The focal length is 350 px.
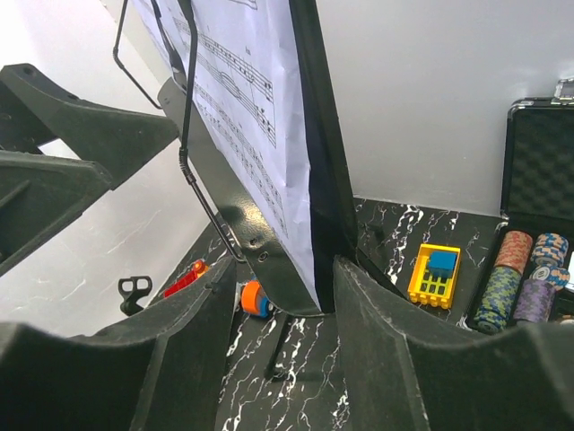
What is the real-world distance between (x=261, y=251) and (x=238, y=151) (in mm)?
57

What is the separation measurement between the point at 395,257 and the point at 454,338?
62.7 centimetres

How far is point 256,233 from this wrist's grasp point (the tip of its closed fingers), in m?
0.05

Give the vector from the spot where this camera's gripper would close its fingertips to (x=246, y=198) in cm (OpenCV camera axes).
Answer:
(-2.4, -3.2, 6.7)

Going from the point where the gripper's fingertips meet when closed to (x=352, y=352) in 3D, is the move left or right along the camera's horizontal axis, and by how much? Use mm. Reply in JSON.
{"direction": "right", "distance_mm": 21}

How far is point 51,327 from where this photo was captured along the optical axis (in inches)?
28.85

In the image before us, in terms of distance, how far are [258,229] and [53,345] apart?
160mm

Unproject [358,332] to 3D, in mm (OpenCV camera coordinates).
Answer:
(20, 31, 97)

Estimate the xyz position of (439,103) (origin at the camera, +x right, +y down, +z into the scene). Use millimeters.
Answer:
(233, -177, 536)

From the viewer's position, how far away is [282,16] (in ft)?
0.30

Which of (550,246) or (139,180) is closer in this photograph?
(550,246)

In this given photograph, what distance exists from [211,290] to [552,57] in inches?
20.08

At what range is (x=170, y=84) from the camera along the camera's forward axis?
380 millimetres

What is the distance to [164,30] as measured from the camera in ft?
0.87

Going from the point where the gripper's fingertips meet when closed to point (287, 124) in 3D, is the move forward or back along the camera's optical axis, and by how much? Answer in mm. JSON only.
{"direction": "back", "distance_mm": 39}

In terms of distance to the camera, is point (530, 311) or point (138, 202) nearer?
point (530, 311)

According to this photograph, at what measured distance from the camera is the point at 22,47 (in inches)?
24.71

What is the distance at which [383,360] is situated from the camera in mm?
73

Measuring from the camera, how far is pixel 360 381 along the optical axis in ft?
0.31

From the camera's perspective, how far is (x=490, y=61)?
0.46 meters

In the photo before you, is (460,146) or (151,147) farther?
(460,146)

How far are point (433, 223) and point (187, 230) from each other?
633 mm

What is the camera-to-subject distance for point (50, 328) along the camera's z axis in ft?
2.40

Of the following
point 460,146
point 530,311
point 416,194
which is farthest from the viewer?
point 416,194

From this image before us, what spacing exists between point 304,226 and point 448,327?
0.211 feet

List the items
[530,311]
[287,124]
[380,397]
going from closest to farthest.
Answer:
[380,397], [287,124], [530,311]

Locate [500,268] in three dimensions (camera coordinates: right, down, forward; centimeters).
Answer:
(32.1, 7.5, 52.7)
